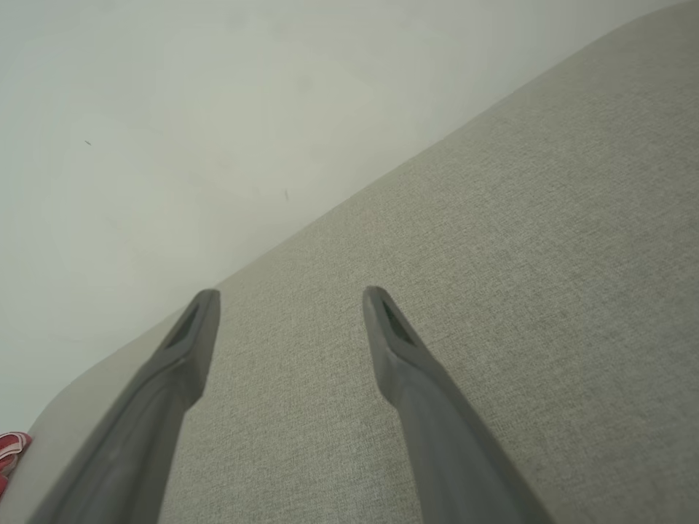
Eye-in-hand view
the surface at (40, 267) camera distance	24 in
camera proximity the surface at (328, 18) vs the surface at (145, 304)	the surface at (328, 18)
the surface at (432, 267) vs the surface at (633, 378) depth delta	4 in
